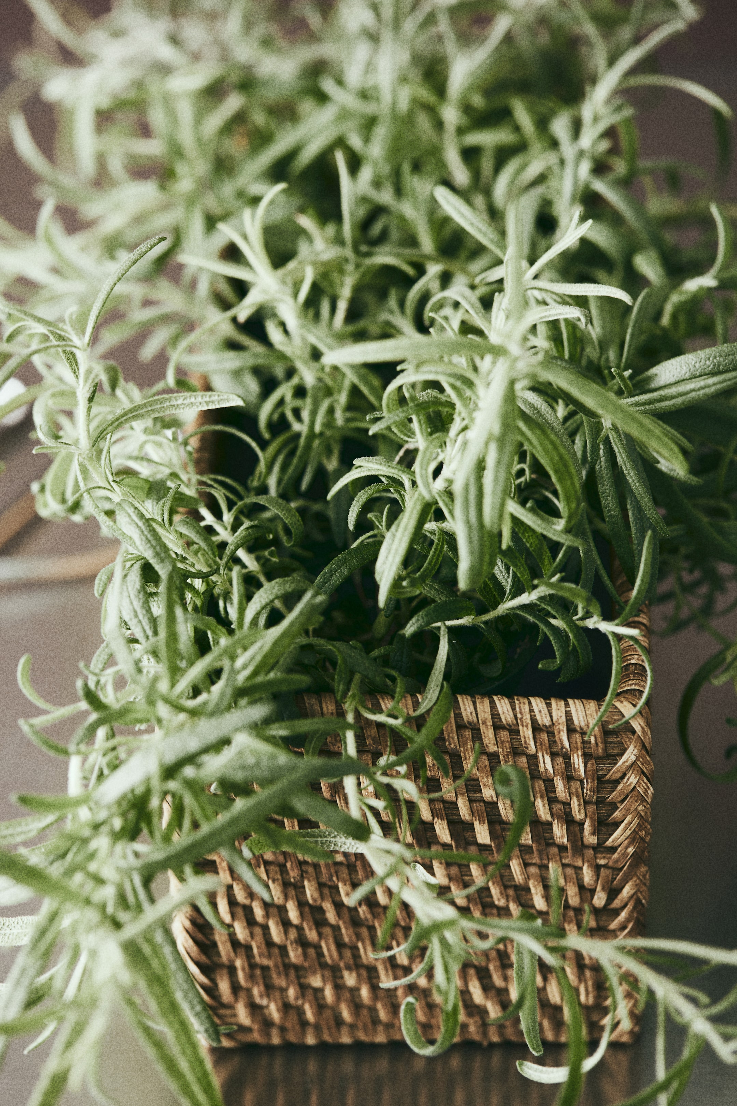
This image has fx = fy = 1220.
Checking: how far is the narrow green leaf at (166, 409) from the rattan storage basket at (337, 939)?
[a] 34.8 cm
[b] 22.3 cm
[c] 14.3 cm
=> c
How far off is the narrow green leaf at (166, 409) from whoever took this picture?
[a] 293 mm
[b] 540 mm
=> a
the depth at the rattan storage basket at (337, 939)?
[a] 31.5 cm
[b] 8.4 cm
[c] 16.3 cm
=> a
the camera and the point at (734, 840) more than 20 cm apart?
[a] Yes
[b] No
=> a
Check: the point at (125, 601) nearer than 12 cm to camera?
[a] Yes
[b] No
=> b
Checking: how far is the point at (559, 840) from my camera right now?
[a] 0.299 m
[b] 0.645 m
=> a
